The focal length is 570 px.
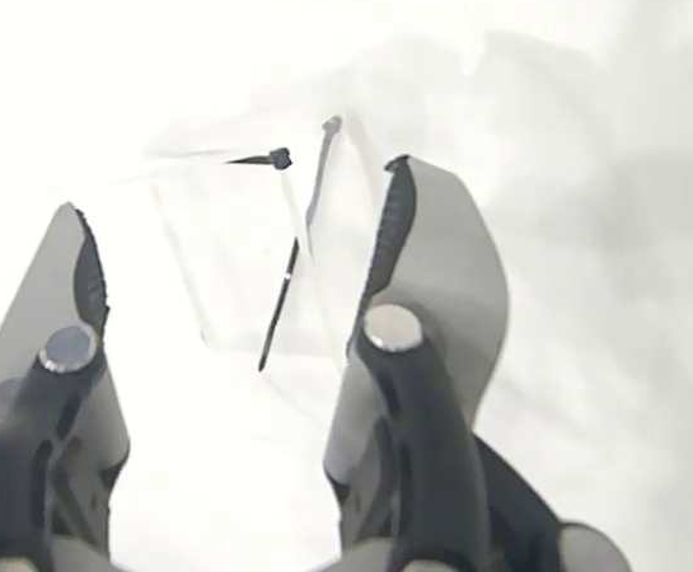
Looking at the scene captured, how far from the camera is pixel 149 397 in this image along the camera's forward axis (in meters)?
0.28

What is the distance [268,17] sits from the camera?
0.15 meters

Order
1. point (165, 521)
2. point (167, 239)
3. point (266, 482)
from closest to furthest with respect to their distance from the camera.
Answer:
point (167, 239) → point (266, 482) → point (165, 521)

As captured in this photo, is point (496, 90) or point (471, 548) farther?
point (496, 90)

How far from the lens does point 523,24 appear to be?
127 mm

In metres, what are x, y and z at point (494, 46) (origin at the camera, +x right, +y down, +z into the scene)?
(0.034, -0.057, 0.132)

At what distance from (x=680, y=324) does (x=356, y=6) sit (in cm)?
11.1

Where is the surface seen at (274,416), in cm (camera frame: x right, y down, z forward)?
(-3.2, 5.1, 24.0)

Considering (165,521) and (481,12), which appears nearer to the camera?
(481,12)

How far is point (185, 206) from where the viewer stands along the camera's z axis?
0.656 ft

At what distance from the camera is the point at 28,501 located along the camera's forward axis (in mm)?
66

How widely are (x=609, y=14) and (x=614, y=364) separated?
0.09 m

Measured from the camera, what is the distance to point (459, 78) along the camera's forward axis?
0.14 meters

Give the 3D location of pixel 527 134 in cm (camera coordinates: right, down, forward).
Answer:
(4.3, -3.8, 14.0)

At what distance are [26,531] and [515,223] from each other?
12.8 centimetres

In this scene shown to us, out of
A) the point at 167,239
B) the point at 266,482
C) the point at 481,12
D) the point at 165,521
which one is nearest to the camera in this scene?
the point at 481,12

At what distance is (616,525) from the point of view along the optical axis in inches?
7.48

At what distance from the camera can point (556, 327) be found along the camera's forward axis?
6.47 inches

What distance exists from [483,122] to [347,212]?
50 mm

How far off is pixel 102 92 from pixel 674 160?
0.17 meters

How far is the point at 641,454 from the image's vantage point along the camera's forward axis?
174 millimetres

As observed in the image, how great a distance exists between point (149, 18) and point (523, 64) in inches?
4.41

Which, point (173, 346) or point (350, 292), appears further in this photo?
point (173, 346)
